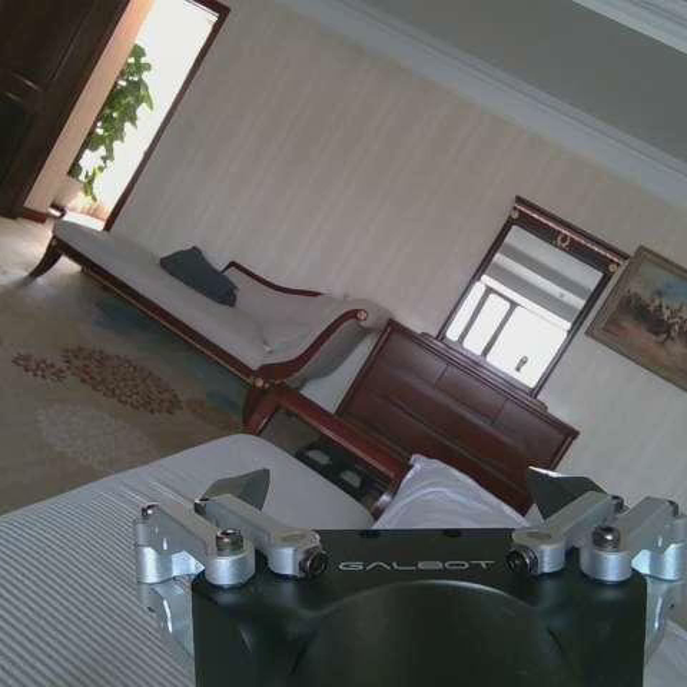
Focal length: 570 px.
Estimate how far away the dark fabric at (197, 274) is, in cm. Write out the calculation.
True span ≈ 45.2 cm
Endpoints: (175, 252), (228, 306)
Span in pixels = sqrt((228 - 175)^2 + (306 - 252)^2) = 76 px
Depth = focal length * true span / span in pixels = 570 * 45.2 / 76 = 339.0 cm
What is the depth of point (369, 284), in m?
3.536
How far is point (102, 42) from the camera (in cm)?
387.7
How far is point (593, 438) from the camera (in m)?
3.284
